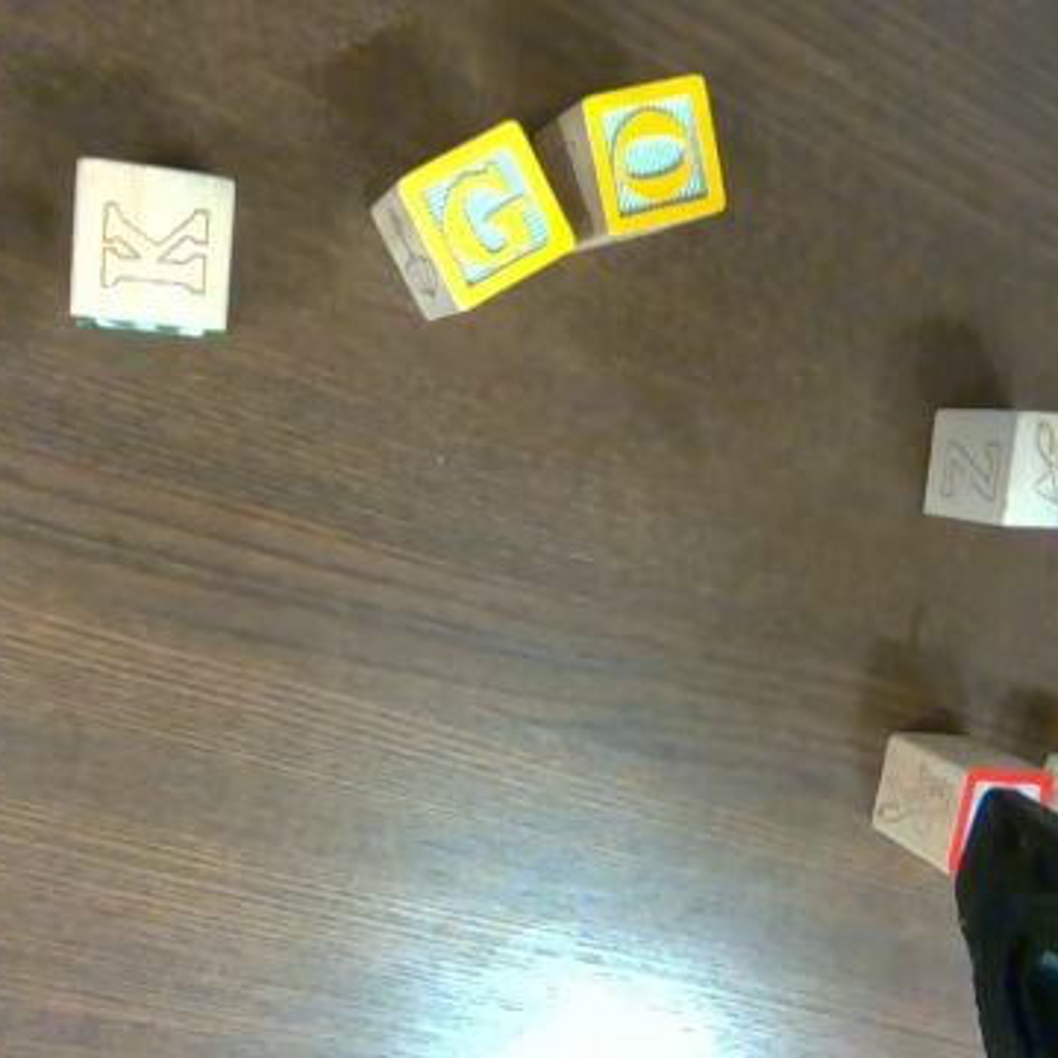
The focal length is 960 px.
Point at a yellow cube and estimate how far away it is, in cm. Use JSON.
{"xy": [627, 148], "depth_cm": 20.8}
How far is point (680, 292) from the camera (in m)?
0.249
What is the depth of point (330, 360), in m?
0.229
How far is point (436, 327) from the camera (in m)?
0.234
